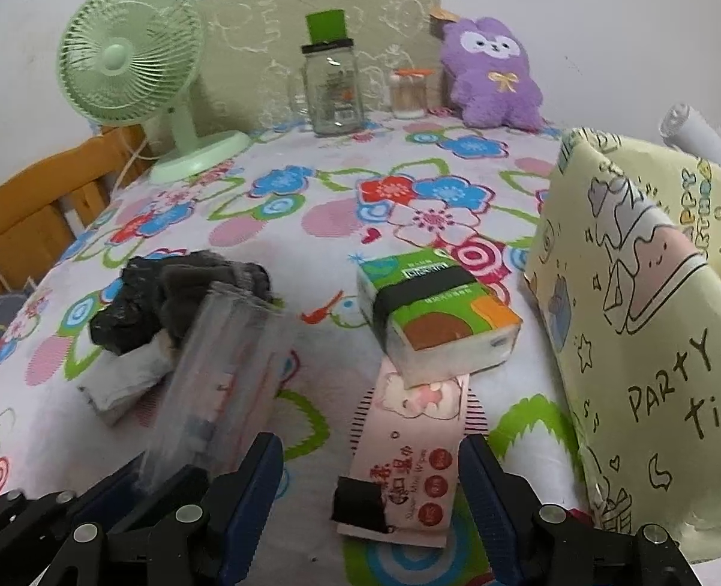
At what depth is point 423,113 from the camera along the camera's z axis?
0.521 metres

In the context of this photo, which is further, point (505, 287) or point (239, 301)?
point (505, 287)

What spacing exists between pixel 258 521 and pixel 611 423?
4.28 inches

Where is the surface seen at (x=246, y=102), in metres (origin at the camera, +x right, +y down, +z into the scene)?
(-0.198, -0.341, 0.571)

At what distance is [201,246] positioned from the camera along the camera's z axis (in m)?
0.291

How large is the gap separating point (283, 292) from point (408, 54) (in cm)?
51.6

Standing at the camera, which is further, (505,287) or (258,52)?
(258,52)

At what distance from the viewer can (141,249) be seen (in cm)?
31.6

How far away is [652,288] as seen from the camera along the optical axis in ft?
0.239

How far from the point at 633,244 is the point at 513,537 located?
0.082 metres

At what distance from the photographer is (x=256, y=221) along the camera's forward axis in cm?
30.7

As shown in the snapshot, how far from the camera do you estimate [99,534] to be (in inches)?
2.15

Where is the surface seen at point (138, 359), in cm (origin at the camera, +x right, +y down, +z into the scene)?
(-12.2, 3.2, 17.4)

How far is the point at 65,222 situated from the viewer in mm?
660

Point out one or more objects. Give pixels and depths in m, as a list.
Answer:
- green tissue pack (436,314): 0.149 m
- pink wet-wipe pack (409,453): 0.125 m

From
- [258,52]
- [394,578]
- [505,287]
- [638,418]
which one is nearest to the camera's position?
[638,418]

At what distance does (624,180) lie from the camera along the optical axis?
0.289ft
